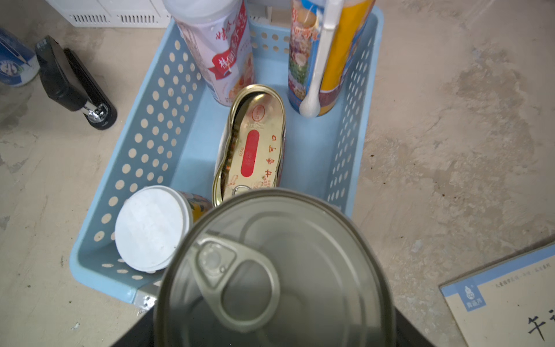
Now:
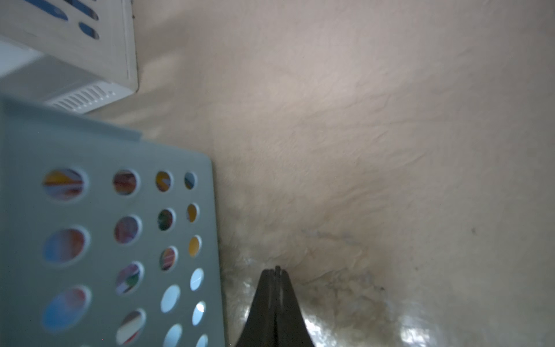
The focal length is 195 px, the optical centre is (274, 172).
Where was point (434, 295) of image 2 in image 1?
[381, 117]
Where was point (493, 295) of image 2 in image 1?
[396, 117]
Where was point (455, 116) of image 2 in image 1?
[393, 69]
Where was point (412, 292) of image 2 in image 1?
[375, 116]
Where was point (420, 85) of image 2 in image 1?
[384, 59]
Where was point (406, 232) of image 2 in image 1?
[375, 99]
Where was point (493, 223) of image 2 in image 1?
[398, 99]
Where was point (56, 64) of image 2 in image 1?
out of view
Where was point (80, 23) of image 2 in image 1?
out of view
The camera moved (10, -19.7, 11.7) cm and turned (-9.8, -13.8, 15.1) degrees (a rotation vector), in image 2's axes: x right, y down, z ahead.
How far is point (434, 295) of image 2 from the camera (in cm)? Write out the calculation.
Match in image 1: (381, 117)
Lens distortion: small, but non-square pixels can throw off triangulation
Estimated depth ≈ 8.3 cm
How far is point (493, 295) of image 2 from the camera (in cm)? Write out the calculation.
Match in image 1: (396, 117)
Lens distortion: small, but non-square pixels can throw off triangulation
Estimated depth ≈ 7.7 cm
